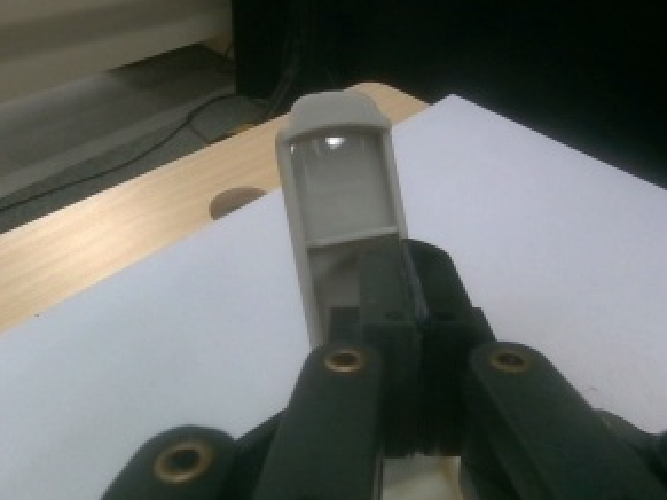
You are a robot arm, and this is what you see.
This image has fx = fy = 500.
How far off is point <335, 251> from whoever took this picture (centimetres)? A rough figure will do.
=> About 14 centimetres from the camera.
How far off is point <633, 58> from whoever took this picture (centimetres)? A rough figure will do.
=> About 72 centimetres from the camera.
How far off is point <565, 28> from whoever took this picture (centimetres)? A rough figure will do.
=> About 78 centimetres from the camera.
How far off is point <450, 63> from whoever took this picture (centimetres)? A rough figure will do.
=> About 98 centimetres from the camera.
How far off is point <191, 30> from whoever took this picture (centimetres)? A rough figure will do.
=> About 154 centimetres from the camera.
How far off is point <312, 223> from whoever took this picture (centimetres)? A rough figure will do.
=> About 14 centimetres from the camera.
